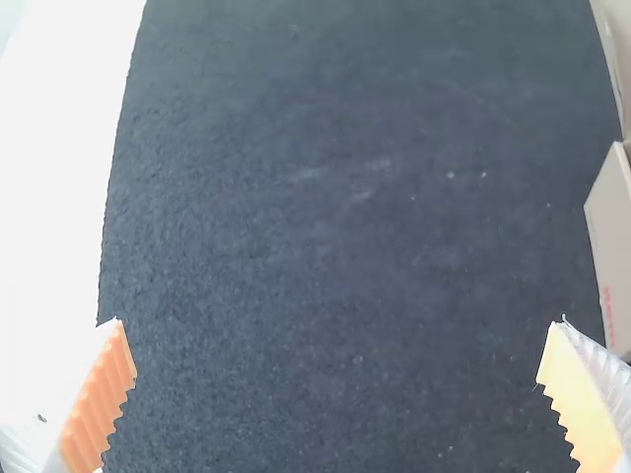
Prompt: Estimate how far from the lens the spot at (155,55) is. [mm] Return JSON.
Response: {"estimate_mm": 517}

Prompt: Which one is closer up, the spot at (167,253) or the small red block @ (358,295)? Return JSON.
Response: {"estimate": null}

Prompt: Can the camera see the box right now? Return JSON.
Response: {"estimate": true}

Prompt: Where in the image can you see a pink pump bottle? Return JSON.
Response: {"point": null}

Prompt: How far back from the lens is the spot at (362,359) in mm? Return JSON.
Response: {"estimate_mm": 355}

